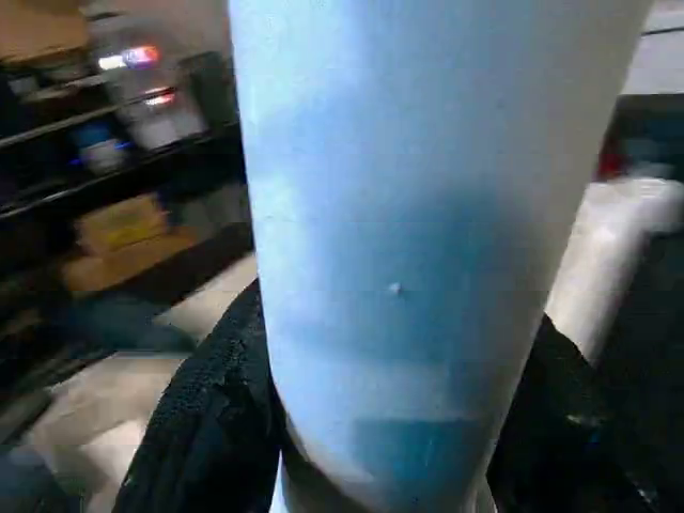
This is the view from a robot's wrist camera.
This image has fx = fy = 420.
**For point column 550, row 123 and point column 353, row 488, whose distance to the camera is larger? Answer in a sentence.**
As for point column 550, row 123 and point column 353, row 488, the farther away is point column 353, row 488.

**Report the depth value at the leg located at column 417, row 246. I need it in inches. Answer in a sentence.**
The leg located at column 417, row 246 is at a depth of 1.9 in.

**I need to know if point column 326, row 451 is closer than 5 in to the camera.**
yes

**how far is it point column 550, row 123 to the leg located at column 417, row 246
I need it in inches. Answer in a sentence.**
The 3D distance between point column 550, row 123 and the leg located at column 417, row 246 comes to 0.8 in.

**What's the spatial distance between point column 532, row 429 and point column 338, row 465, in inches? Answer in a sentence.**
The estimated distance from point column 338, row 465 to point column 532, row 429 is 1.3 in.

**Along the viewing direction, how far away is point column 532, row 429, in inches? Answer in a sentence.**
By my estimate, point column 532, row 429 is 2.7 in from the camera.

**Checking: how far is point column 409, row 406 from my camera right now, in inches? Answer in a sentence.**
The distance from the camera to point column 409, row 406 is 2.4 in.

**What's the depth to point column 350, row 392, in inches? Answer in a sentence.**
From the viewpoint of this photo, point column 350, row 392 is 2.4 in away.

